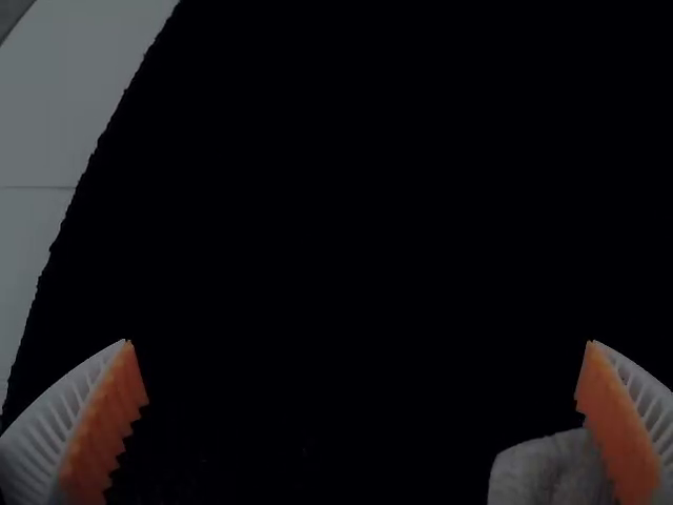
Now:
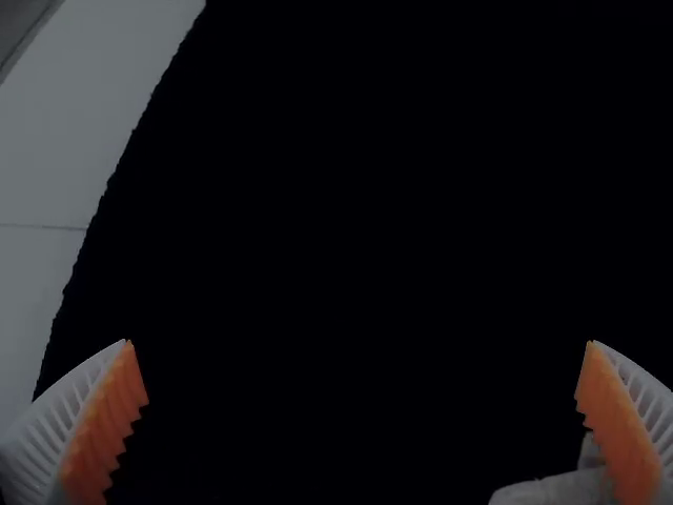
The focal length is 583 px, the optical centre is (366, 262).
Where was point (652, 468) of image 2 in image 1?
on the gripper
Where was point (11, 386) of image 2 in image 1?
out of view
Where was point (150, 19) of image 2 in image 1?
out of view
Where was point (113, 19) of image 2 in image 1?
out of view
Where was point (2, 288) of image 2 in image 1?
out of view
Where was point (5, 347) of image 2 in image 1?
out of view
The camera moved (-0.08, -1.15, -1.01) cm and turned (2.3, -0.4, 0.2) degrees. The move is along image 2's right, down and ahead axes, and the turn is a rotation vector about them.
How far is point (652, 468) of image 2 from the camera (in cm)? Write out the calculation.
In image 1: it moves with the camera, so can't triangulate
Depth ~ 8.2 cm
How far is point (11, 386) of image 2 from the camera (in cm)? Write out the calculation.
In image 1: out of view, so can't triangulate
Depth ~ 25.2 cm
